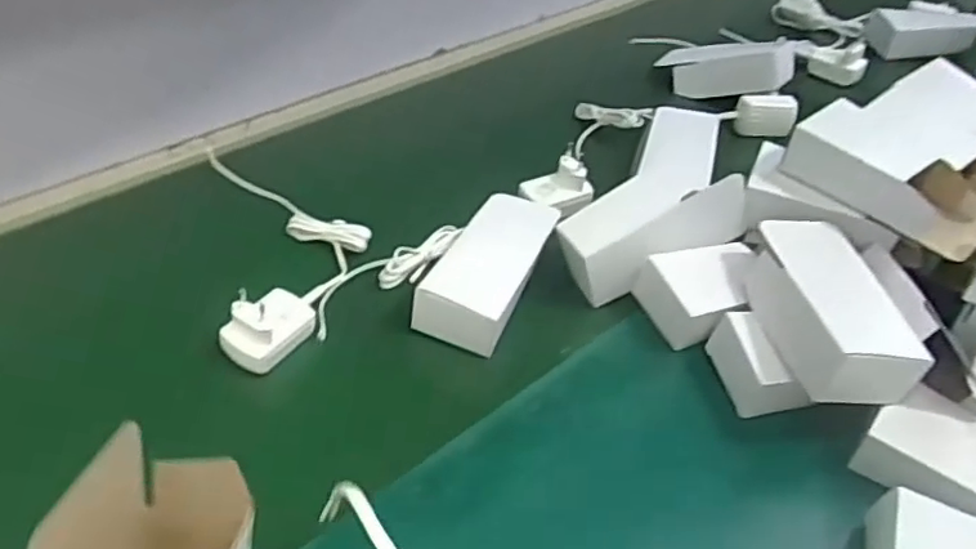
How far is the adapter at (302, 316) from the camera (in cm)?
61.5
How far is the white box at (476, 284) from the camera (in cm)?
60.0
